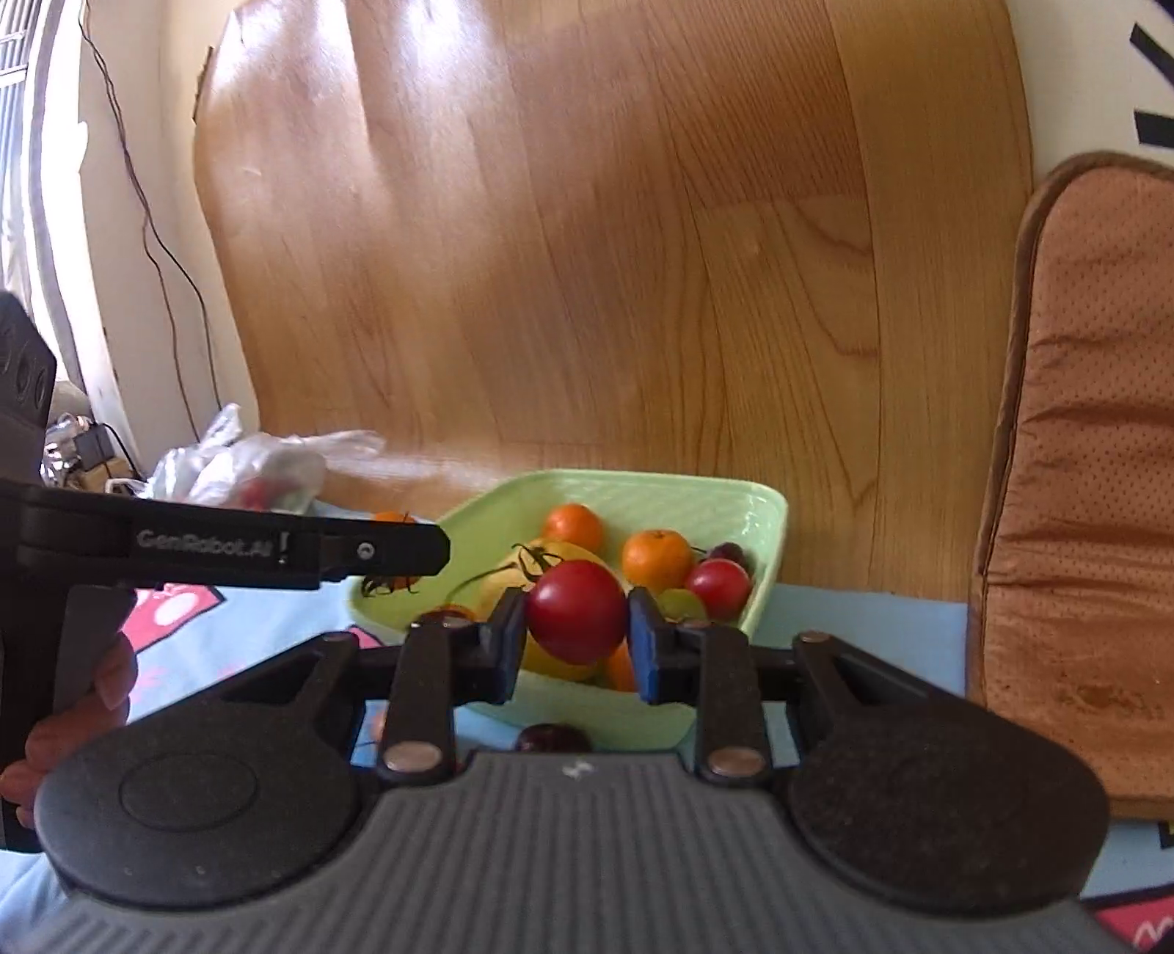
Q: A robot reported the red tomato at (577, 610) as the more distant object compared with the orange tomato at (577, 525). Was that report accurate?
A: no
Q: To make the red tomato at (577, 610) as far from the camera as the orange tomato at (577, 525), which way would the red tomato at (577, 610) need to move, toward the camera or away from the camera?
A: away from the camera
